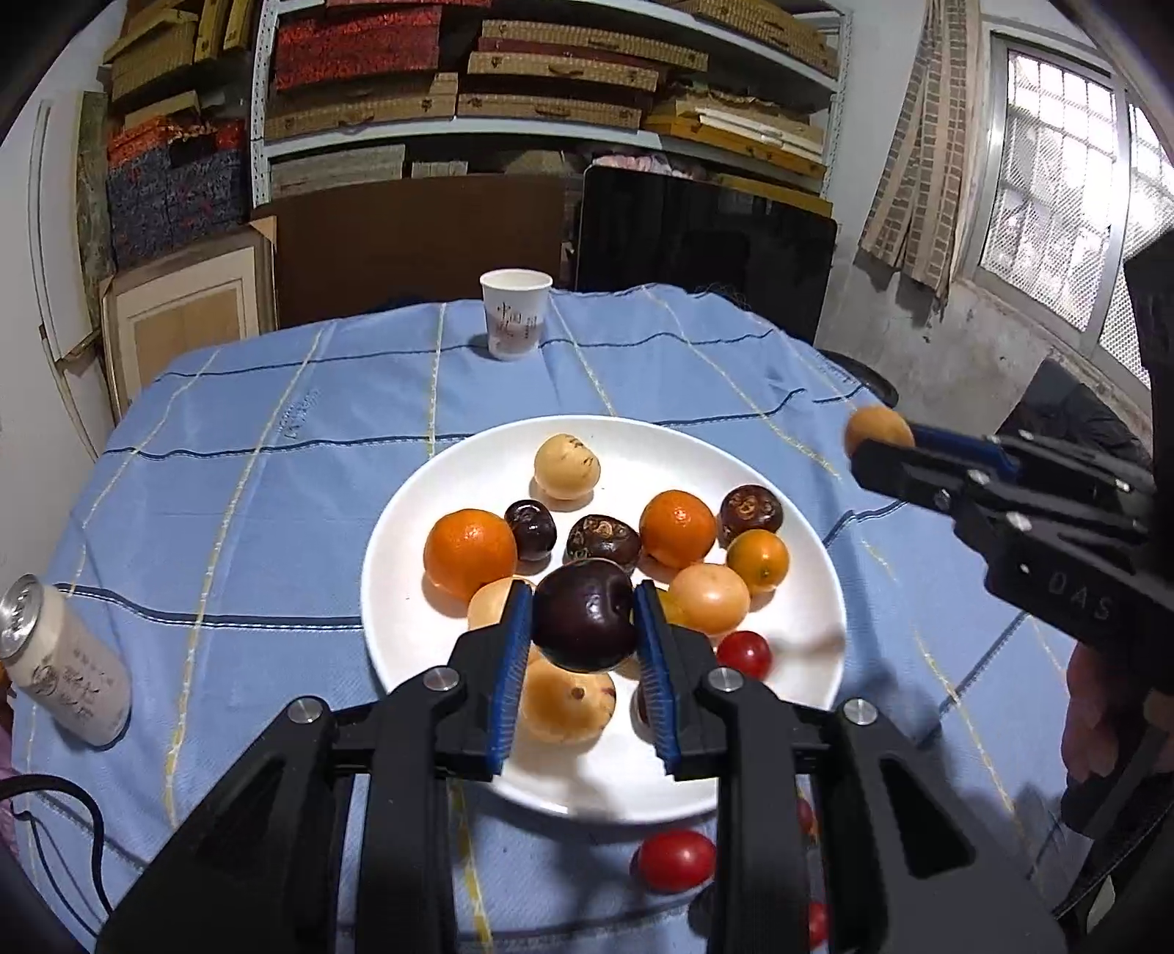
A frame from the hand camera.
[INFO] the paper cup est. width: 60 mm
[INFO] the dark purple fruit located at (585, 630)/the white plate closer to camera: The dark purple fruit
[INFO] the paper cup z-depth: 400 mm
